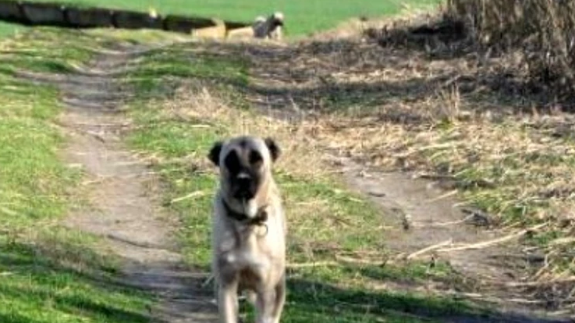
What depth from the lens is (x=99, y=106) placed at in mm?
20504

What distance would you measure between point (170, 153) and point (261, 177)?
315 inches

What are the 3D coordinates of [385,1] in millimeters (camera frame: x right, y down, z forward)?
(2491, -4063, 44667)

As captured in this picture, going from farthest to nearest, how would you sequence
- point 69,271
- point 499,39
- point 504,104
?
1. point 499,39
2. point 504,104
3. point 69,271

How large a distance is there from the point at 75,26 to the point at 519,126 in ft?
76.3

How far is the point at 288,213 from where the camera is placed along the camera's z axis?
43.7ft

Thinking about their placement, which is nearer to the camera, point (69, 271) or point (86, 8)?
point (69, 271)

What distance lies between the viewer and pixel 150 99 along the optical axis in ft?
67.7

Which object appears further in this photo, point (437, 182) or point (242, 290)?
point (437, 182)

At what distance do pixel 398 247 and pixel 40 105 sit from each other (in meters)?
8.11

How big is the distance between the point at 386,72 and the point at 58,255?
12291 millimetres

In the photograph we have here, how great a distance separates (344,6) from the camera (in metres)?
43.7

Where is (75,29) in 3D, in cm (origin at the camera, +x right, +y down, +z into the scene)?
(-417, -260, 3456)

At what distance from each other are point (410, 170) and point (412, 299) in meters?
5.37

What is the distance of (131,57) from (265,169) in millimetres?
19255

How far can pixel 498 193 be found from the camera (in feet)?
46.5

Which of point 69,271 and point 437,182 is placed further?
point 437,182

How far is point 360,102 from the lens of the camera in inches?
809

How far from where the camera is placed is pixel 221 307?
27.0 feet

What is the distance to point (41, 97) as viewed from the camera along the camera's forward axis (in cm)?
2040

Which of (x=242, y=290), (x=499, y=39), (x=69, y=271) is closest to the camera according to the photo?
(x=242, y=290)

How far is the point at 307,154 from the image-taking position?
16413 mm

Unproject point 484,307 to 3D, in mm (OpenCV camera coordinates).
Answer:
(1175, 870, 10510)
